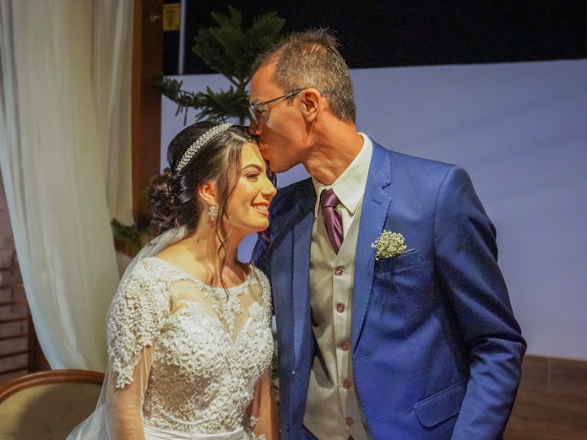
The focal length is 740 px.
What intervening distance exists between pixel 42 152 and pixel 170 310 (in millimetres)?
1555

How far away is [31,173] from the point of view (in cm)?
307

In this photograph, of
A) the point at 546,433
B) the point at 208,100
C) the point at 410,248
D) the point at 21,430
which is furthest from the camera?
the point at 546,433

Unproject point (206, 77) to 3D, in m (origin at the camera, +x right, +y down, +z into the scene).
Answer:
(-0.46, -0.76, 3.93)

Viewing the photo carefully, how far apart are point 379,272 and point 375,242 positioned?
7cm

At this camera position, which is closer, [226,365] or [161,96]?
[226,365]

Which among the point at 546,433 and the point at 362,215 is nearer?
the point at 362,215

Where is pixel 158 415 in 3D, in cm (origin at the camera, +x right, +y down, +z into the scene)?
(-34, 50, 186)

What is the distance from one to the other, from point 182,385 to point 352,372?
42 cm

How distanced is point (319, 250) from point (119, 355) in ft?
1.78

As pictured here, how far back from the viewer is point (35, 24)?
9.88 feet

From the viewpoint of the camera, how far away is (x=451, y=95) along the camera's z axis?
349 centimetres

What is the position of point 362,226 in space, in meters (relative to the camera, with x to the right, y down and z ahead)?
(0.16, 0.02, 1.75)

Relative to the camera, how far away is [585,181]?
3329 mm

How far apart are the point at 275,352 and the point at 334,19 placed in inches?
62.4

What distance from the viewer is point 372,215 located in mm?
1751

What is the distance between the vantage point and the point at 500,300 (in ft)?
5.46

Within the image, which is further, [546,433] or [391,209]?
[546,433]

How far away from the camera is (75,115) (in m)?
3.12

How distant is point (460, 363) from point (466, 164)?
1824mm

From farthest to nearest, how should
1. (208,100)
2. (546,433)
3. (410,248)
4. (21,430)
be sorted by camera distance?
1. (546,433)
2. (208,100)
3. (21,430)
4. (410,248)

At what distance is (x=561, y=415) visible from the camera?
3.54 meters

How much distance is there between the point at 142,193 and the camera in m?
3.40
